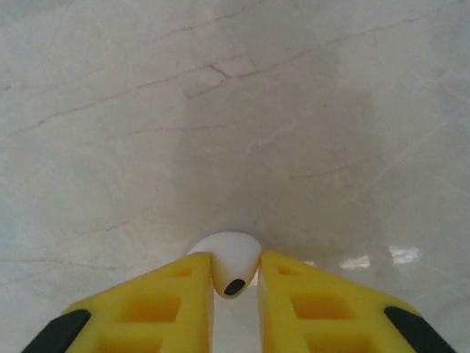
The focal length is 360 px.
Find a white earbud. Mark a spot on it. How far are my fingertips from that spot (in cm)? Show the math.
Where the fingertips would meet: at (235, 271), depth ≈ 9.3 cm
White earbud: at (230, 250), depth ≈ 9.0 cm
Forward = object depth - fingertip depth = 9.0 - 9.3 = -0.3 cm
Right of the fingertips ≈ -0.1 cm
Down from the fingertips ≈ -0.6 cm
Total distance = √(forward² + right² + down²) = √((-0.3)² + (-0.1)² + (-0.6)²) = 0.7 cm
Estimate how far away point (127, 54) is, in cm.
8.2
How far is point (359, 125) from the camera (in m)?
0.081
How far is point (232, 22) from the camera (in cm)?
7.7
